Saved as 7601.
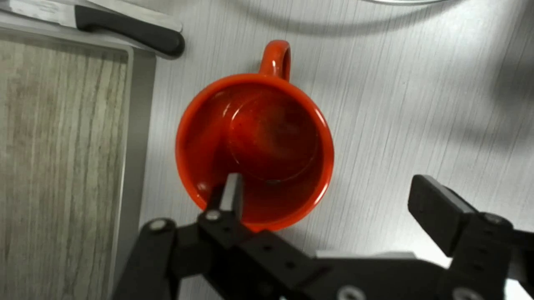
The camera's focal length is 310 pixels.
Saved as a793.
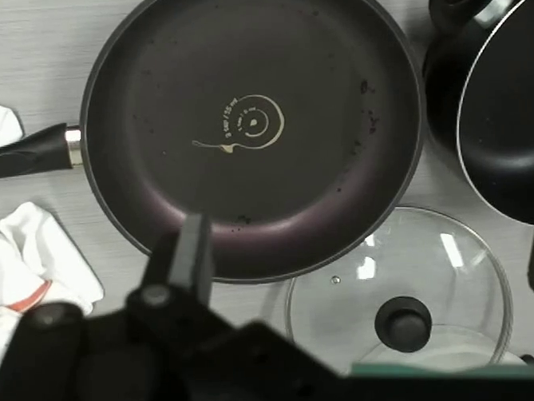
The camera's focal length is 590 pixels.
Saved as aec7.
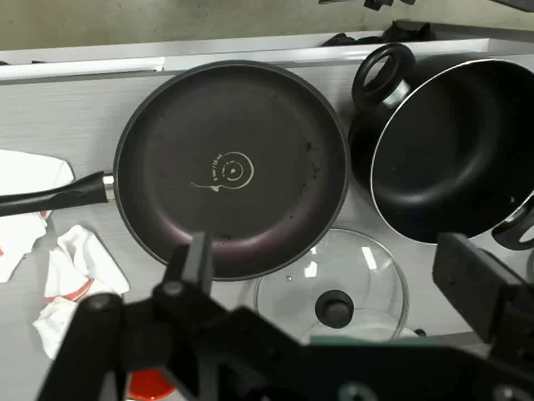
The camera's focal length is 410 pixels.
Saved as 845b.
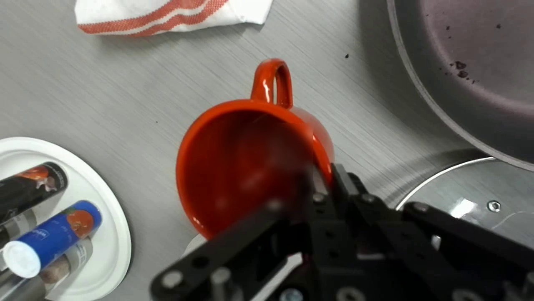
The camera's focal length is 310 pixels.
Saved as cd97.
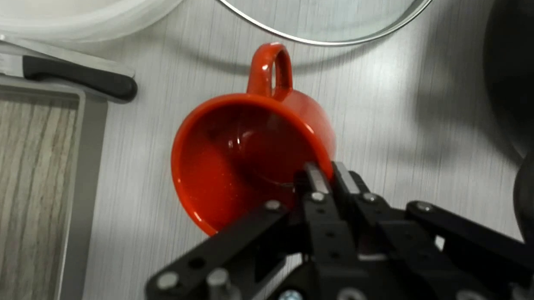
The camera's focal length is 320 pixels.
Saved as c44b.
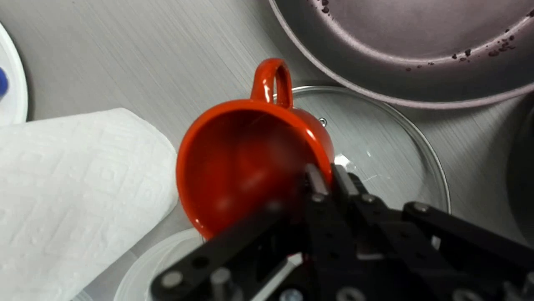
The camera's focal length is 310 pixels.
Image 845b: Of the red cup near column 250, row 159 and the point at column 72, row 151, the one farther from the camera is the point at column 72, row 151.
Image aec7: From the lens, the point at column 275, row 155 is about fifty-eight centimetres away.
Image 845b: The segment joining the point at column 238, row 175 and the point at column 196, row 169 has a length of four centimetres.
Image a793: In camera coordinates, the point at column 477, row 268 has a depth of sixty-nine centimetres.
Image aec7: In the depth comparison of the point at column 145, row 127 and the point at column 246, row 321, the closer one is the point at column 246, row 321.
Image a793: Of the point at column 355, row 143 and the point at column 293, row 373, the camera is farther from the point at column 355, row 143.
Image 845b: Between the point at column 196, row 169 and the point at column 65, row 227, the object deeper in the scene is the point at column 65, row 227.
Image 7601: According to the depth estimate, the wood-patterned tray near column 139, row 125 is twenty-six centimetres from the camera.
